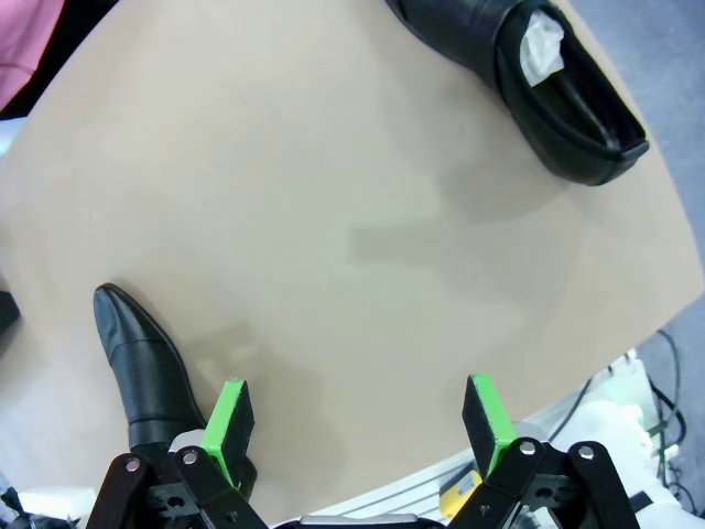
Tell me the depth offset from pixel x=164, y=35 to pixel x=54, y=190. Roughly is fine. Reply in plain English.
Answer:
Pixel x=54, y=190 is farther by 54 mm.
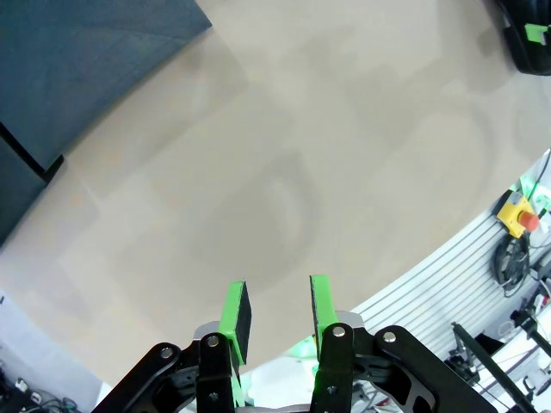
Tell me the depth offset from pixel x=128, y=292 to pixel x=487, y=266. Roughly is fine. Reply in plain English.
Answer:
Pixel x=487, y=266 is farther by 265 mm.
